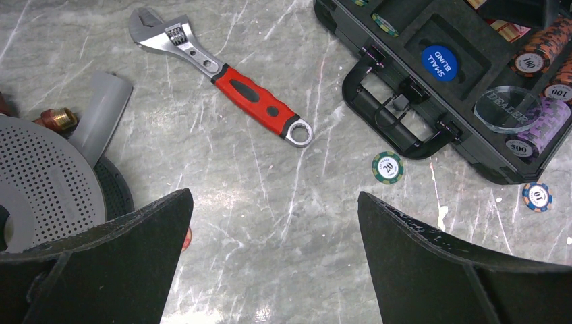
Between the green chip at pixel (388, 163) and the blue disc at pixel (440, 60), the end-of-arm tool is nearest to the green chip.
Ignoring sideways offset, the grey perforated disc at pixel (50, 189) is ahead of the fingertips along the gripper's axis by 5.6 cm.
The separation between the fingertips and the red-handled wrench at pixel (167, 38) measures 28.0 cm.
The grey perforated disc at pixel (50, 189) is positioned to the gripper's left.
